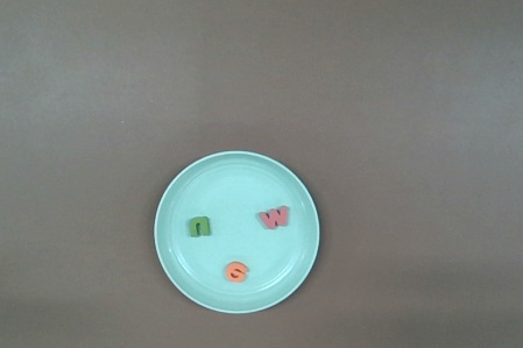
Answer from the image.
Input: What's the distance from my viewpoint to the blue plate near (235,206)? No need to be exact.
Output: 22 inches
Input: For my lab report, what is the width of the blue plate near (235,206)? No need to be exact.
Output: 8 inches
